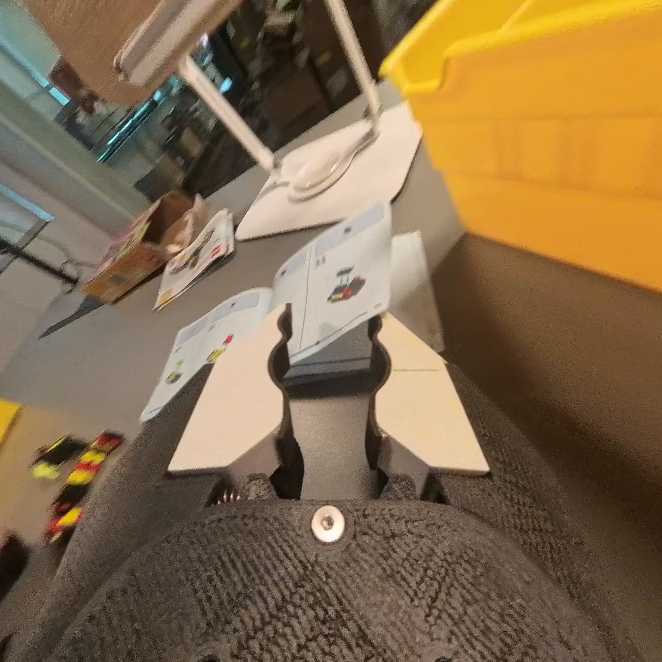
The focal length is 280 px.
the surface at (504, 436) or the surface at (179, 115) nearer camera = the surface at (504, 436)
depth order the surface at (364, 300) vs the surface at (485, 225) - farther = the surface at (485, 225)
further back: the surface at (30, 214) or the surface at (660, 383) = the surface at (30, 214)
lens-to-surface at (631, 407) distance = 10.3 cm
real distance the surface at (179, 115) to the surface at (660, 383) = 499.9 cm
